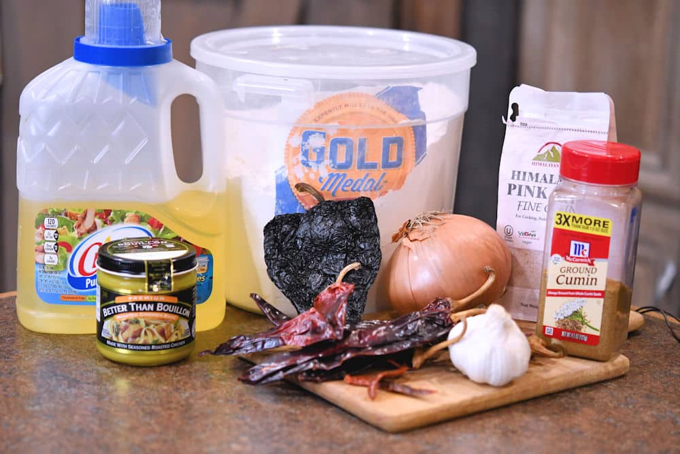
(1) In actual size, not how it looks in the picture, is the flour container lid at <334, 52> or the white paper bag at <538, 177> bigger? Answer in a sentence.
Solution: When the flour container lid at <334, 52> is compared to the white paper bag at <538, 177>, the one with the greater longest dimension is the flour container lid.
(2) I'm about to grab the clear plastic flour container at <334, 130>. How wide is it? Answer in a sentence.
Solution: From the image, the width of the clear plastic flour container at <334, 130> is estimated at 23.8 cm.
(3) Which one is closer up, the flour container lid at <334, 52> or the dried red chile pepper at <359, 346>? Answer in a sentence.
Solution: Between the flour container lid at <334, 52> and the dried red chile pepper at <359, 346>, the one closer to the camera is the dried red chile pepper.
